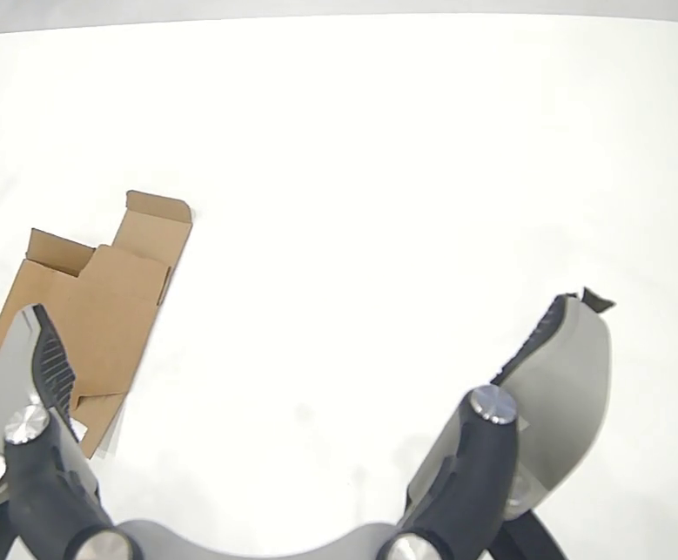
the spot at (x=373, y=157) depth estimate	35.0 cm.
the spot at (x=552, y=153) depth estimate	32.3 cm.
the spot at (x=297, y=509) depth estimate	28.8 cm.
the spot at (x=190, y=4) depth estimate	137.7 cm.
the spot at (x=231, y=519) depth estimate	29.3 cm.
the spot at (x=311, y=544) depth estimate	27.9 cm.
